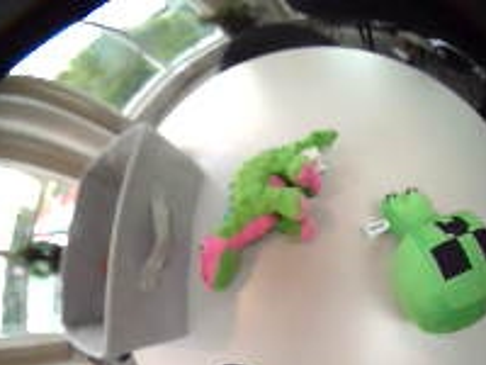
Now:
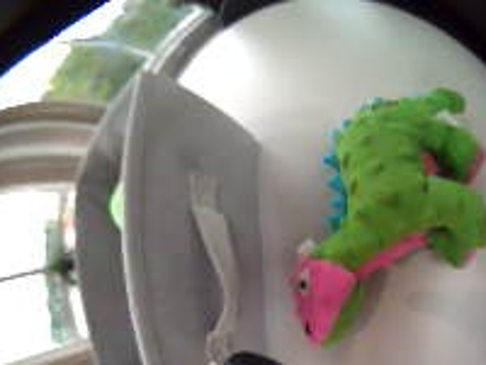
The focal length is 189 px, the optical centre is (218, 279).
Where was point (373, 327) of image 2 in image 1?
[249, 284]
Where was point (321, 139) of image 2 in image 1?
[232, 170]
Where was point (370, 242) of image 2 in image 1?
[234, 224]
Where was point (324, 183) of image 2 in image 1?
[226, 196]
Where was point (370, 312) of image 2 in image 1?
[247, 274]
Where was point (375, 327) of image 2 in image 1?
[251, 284]
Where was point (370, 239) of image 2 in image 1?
[234, 223]
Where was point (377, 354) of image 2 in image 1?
[254, 304]
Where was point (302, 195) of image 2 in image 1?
[213, 203]
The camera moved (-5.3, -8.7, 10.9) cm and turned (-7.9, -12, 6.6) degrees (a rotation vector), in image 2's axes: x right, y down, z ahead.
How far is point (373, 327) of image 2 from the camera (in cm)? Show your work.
Match in image 1: (249, 284)
Lens distortion: too large to triangulate
Estimated depth ≈ 15.1 cm
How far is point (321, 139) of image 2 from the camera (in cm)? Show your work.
Match in image 1: (232, 170)
Lens distortion: too large to triangulate
Estimated depth ≈ 15.9 cm
